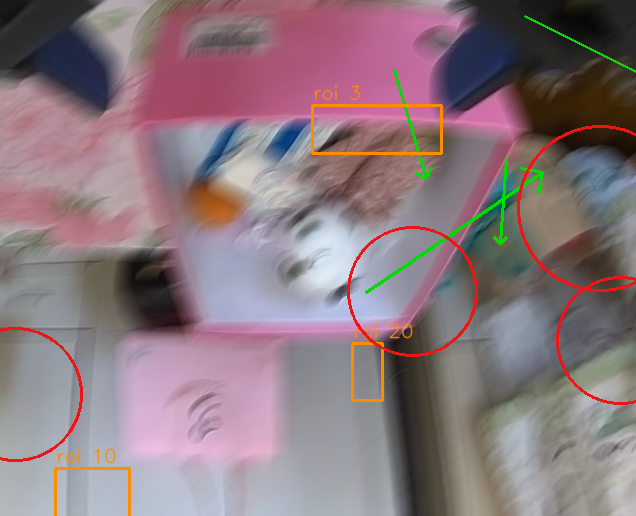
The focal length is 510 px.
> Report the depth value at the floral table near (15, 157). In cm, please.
38.7 centimetres
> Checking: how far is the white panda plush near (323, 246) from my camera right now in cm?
38.6 centimetres
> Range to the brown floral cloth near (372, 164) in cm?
35.7 centimetres
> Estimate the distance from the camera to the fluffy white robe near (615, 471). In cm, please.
77.3 centimetres
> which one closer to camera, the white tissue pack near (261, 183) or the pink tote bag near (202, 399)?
the white tissue pack
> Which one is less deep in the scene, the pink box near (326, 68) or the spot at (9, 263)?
the pink box near (326, 68)
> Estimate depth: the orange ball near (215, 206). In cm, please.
41.4 centimetres
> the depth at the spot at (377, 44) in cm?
27.5 centimetres
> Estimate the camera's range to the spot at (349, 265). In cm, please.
40.0 centimetres
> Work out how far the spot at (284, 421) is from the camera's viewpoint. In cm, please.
107.1 centimetres
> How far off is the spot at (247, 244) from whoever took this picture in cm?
46.4 centimetres
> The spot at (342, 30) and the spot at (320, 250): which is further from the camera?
the spot at (320, 250)
